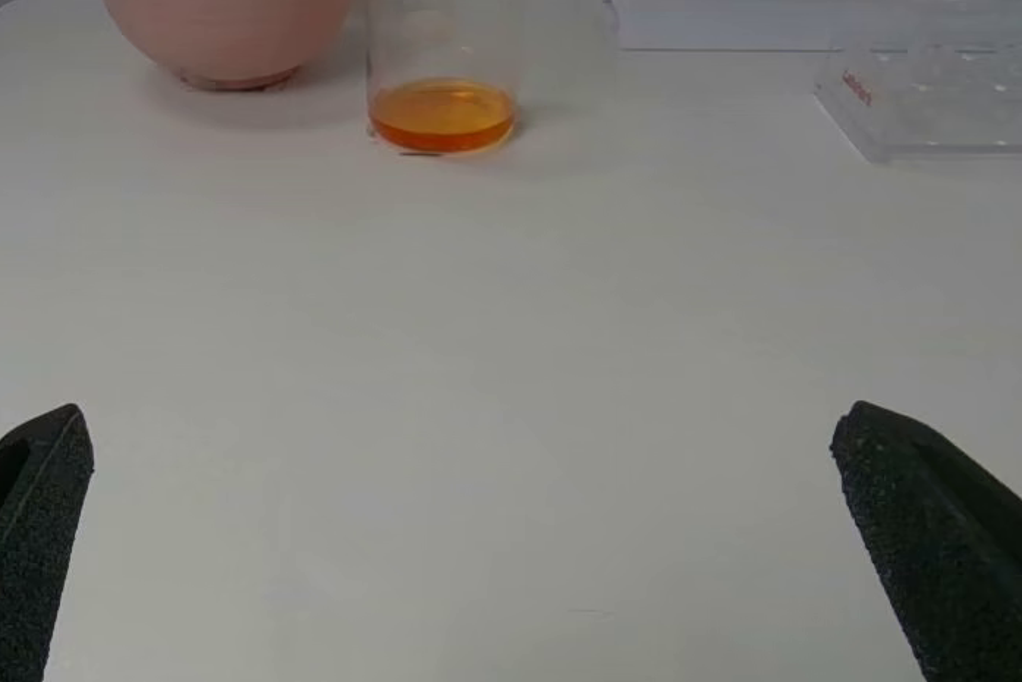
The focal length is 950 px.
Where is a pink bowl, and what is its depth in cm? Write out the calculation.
Position in the image: (236, 16)
Edge pixels: (112, 15), (345, 15)
Apparent size = 345 - 112 = 233 px
Physical size ≈ 11.8 cm
Depth = focal length * physical size / apparent size = 950 * 11.8 / 233 = 48.1 cm
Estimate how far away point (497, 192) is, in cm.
42.5
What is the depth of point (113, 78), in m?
0.517
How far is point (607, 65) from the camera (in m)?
0.510
